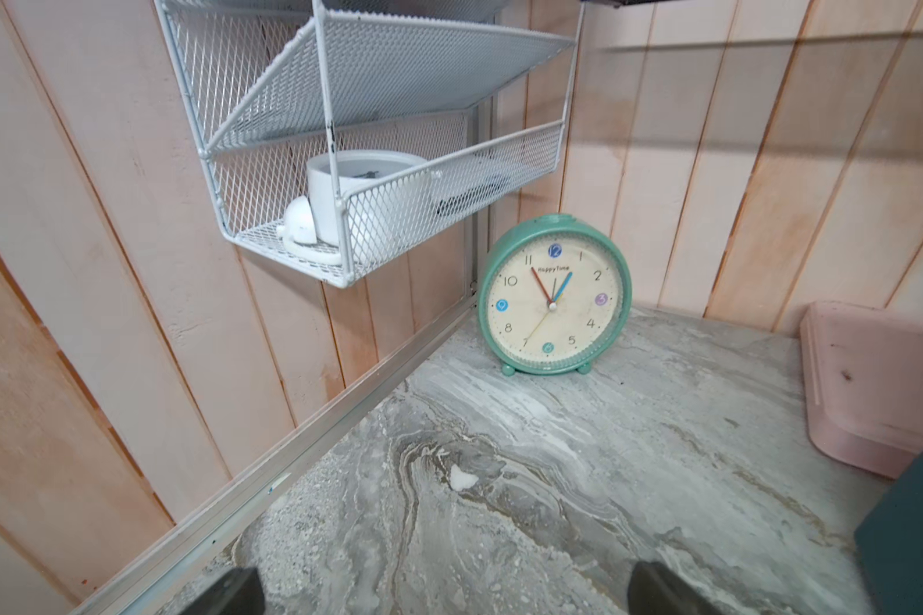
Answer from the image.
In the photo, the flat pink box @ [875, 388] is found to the right of the gripper.
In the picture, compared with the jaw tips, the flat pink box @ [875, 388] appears higher.
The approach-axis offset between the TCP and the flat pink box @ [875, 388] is 17.1 centimetres.
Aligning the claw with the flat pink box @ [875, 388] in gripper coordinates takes 30.0 centimetres to the right and 5.3 centimetres down.
